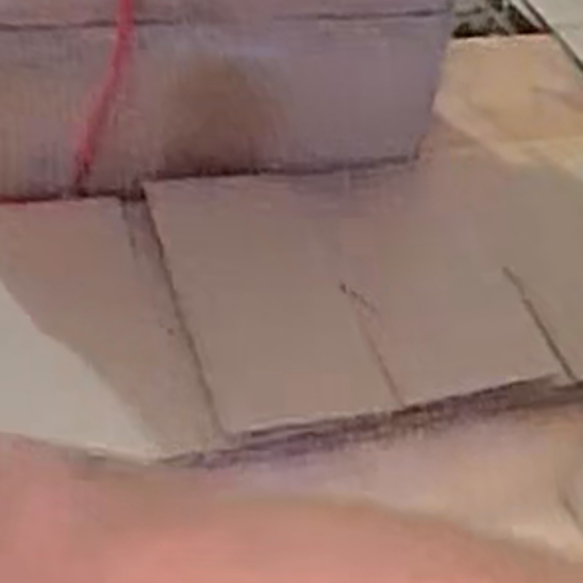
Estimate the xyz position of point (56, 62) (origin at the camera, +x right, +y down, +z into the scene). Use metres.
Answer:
(-0.116, -0.113, 0.720)

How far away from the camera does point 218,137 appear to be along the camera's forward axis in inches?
30.18

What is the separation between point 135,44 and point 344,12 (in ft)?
0.361

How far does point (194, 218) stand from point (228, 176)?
0.029m

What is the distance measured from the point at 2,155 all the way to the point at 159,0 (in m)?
0.116

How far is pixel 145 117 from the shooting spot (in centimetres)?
75.0

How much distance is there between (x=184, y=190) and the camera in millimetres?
768

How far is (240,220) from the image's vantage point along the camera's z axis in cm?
77.2

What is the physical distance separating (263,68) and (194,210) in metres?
0.083

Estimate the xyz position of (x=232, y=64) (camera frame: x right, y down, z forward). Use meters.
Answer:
(-0.031, -0.118, 0.747)

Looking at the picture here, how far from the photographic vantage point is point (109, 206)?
76.4cm

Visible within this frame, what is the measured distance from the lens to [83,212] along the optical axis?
2.504ft

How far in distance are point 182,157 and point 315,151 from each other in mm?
72

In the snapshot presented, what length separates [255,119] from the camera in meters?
0.764

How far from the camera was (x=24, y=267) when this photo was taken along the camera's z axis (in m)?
0.742

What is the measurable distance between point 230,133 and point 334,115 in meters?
0.057

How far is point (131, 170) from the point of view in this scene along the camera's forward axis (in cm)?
76.9

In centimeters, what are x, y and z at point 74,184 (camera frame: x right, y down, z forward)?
(-11.4, -5.7, 77.0)
